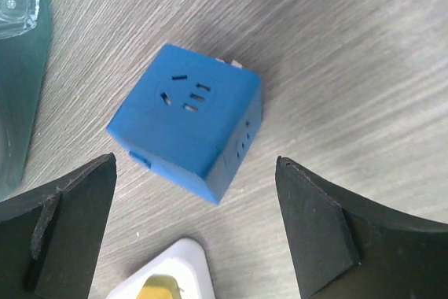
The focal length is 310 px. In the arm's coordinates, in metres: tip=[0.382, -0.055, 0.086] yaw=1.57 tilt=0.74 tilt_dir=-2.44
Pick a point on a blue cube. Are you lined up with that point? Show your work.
Blue cube: pixel (188, 120)
Going straight down, the gripper lands at: (193, 161)
Error right in the picture ≈ -0.004 m
Error up in the picture ≈ 0.019 m
Picture right, in the arm's axes = (cos(yaw), sin(yaw)) = (cos(1.57), sin(1.57)) = (0.001, 1.000)
Picture up, in the arm's axes = (-sin(yaw), cos(yaw)) = (-1.000, 0.001)
Move = error right · picture right + error up · picture up = -0.004 · (0.001, 1.000) + 0.019 · (-1.000, 0.001) = (-0.019, -0.004) m
New position = tip + move = (0.382, -0.055) + (-0.019, -0.004) = (0.363, -0.059) m
Distance to move = √((-0.019)² + (-0.004)²) = 0.019 m
Lined up (within 0.02 m)? 0.019 < 0.02, so yes
